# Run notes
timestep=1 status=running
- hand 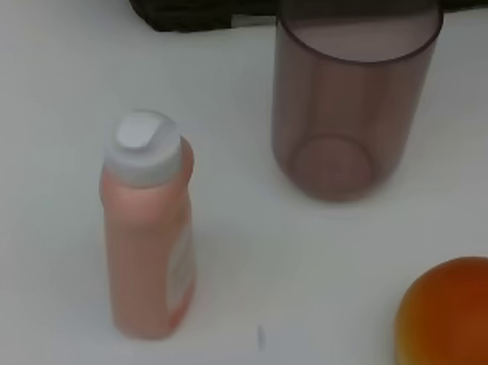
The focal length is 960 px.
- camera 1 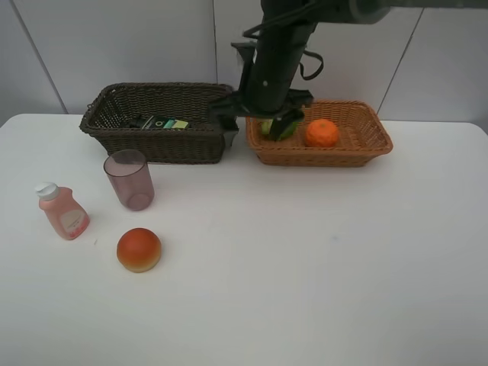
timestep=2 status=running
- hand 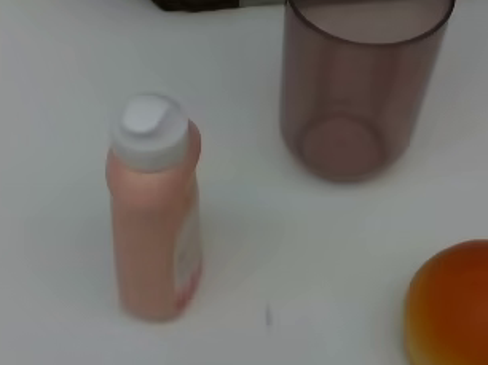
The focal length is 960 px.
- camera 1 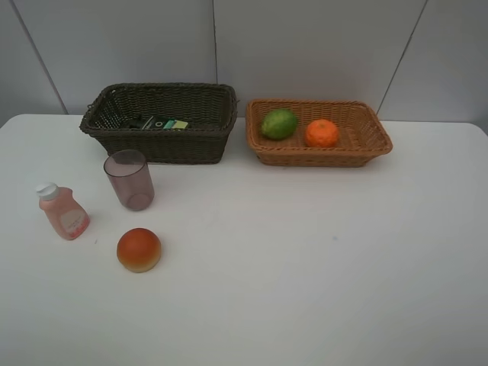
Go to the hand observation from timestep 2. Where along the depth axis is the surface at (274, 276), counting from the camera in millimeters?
429 millimeters.
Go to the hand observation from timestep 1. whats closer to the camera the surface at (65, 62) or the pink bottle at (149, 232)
The pink bottle at (149, 232).
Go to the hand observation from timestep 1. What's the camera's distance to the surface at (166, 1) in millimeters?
517 millimeters.
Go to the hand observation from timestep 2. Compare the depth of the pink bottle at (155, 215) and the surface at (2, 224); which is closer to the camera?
The pink bottle at (155, 215).
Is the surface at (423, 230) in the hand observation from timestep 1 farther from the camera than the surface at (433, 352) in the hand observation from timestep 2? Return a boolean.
True
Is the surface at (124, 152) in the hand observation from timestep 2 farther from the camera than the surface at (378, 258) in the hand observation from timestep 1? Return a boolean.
False
